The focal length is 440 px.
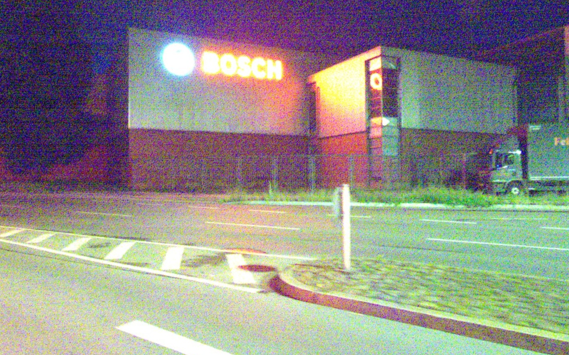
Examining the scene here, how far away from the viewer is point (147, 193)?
29.8 metres

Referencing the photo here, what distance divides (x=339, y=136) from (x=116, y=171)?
1920 cm

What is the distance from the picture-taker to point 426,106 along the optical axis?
104 feet

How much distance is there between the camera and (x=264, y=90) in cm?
3689

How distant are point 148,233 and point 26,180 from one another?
3902 cm

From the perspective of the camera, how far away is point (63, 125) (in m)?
35.2

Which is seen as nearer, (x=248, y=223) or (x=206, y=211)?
(x=248, y=223)

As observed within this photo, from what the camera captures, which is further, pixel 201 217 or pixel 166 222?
pixel 201 217

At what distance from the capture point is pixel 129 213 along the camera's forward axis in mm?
15186

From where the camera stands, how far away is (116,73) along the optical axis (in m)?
37.7

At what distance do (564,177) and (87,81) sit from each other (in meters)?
36.3

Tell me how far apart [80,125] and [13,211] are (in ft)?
75.5

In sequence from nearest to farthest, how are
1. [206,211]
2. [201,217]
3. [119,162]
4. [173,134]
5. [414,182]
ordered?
[201,217] → [206,211] → [414,182] → [173,134] → [119,162]

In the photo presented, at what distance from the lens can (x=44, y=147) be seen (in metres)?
35.7

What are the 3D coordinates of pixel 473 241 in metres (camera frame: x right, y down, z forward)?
(3.70, 1.23, 8.93)

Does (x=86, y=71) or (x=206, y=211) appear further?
(x=86, y=71)

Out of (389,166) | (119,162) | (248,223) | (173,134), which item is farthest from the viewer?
(119,162)

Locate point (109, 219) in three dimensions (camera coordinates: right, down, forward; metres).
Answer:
(-5.24, 1.23, 13.16)

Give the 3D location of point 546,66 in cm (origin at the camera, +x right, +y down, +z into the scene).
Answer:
(1998, -828, 3436)

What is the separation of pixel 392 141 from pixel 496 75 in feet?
37.9

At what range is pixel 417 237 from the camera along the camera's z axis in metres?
9.42

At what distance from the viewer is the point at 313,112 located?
128ft

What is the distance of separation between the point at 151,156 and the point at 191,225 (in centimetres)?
2239
